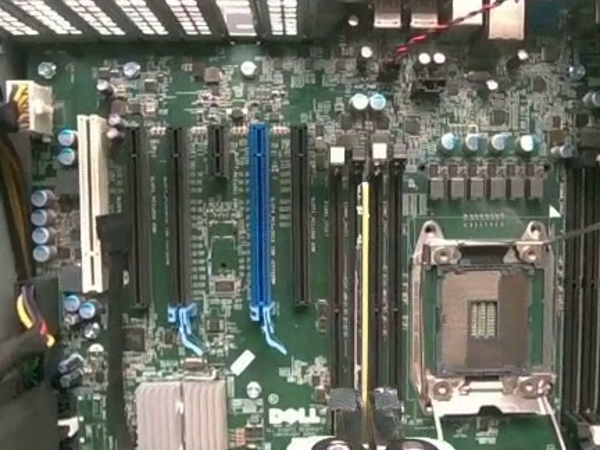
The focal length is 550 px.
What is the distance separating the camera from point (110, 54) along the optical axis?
282 mm

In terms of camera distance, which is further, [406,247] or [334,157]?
[406,247]

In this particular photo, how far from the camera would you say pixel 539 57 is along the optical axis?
28.1cm

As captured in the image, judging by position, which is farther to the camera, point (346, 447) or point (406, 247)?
point (406, 247)

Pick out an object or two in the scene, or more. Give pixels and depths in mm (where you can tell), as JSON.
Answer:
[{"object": "empty socket", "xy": [484, 313], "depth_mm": 283}, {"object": "motherboard", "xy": [220, 243], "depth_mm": 285}, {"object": "ram", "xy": [365, 313]}]

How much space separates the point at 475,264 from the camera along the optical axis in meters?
0.282

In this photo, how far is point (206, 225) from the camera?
0.285m

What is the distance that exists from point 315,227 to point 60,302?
136mm

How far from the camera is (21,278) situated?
283 millimetres

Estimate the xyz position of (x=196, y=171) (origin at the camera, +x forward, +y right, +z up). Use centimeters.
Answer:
(28.4, -5.2, 2.7)

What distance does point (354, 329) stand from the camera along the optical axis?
0.283m

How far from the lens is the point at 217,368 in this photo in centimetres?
28.7

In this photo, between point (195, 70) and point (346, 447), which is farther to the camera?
point (195, 70)

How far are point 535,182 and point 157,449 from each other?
0.238 metres

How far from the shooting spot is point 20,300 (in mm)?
258

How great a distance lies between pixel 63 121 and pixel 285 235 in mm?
126

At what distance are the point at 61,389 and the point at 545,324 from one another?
0.841 feet

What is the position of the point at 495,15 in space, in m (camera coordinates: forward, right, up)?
(0.250, 0.091, 0.097)
